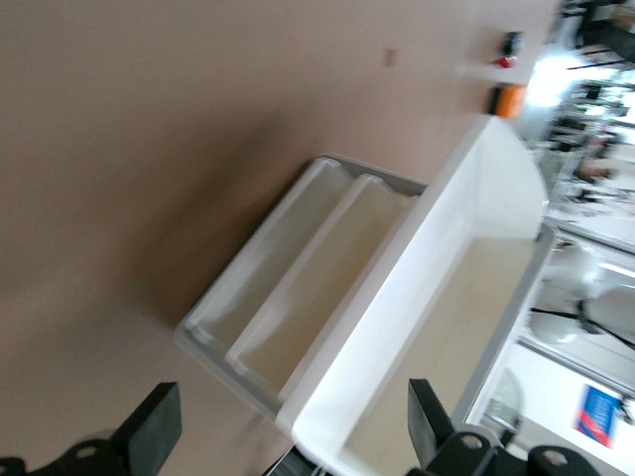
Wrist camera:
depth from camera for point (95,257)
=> Approximately 309 mm.
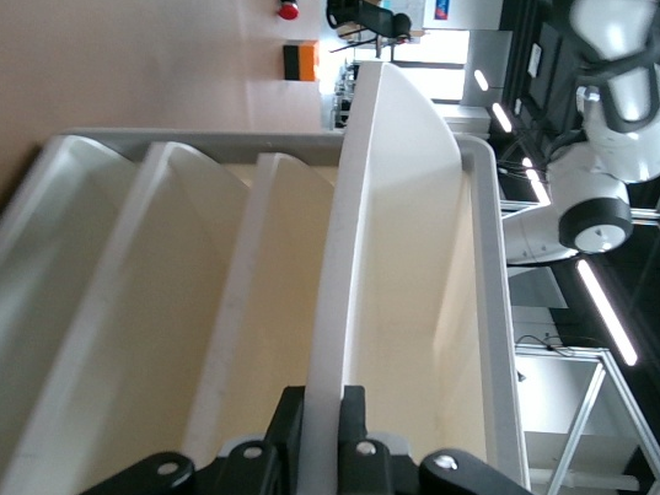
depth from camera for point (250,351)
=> Approximately 241 mm.
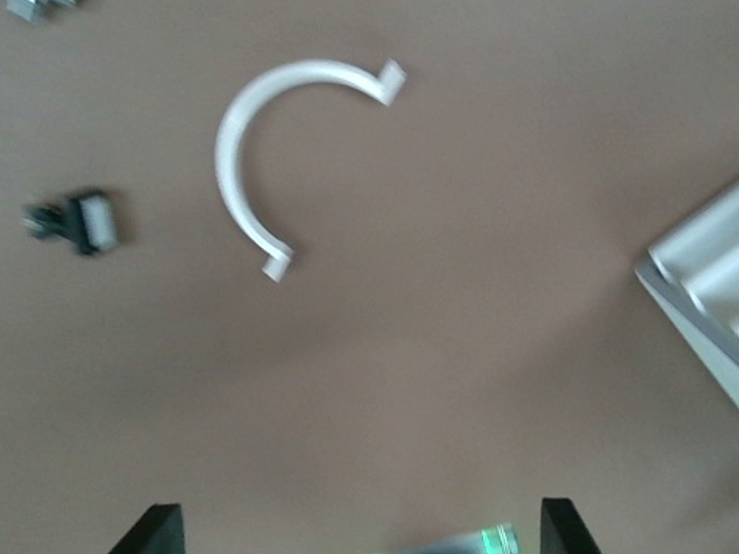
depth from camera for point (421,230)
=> Approximately 516 mm.
